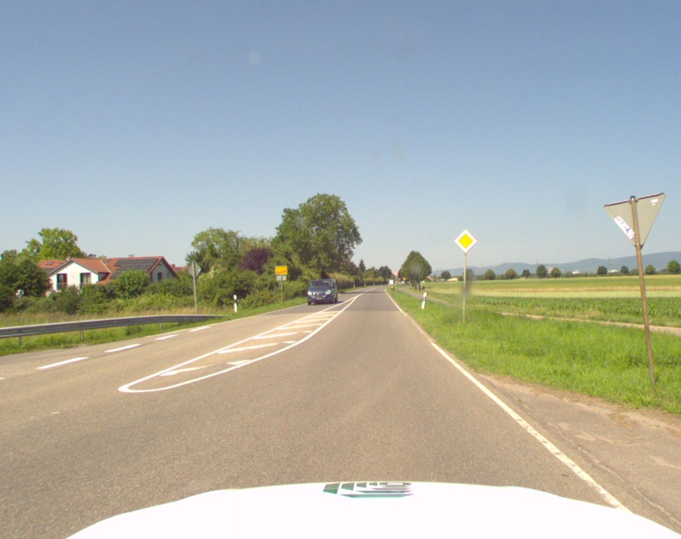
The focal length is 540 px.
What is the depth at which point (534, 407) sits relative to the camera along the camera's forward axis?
634 cm

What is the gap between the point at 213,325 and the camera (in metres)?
23.0

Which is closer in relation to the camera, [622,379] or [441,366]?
[622,379]

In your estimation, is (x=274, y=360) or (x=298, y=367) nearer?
(x=298, y=367)

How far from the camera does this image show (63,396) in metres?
8.17

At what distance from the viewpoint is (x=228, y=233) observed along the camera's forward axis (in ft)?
212

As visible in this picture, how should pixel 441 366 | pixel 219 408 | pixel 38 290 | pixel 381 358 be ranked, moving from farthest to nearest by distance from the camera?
pixel 38 290 > pixel 381 358 > pixel 441 366 > pixel 219 408

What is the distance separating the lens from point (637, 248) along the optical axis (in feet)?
24.8

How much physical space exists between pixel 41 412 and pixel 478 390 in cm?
570

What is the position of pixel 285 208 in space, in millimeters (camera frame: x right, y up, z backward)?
(-8044, 8829, -80034)

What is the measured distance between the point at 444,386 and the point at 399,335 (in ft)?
26.5

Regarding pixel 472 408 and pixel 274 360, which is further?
pixel 274 360

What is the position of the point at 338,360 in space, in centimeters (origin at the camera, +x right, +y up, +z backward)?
(-2, -175, -1050)

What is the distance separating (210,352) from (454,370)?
622 cm

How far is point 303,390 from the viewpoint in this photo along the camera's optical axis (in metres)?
7.53

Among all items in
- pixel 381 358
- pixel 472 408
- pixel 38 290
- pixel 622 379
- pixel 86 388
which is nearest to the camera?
pixel 472 408

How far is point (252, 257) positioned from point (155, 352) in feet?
143

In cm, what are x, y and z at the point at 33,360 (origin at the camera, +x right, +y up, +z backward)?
(-758, -222, -1359)

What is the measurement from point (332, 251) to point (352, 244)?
4.25 metres

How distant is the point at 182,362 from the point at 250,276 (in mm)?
37486

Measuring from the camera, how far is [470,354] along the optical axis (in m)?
10.8

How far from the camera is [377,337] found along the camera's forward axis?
1501 centimetres

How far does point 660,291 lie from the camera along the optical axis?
68610 mm
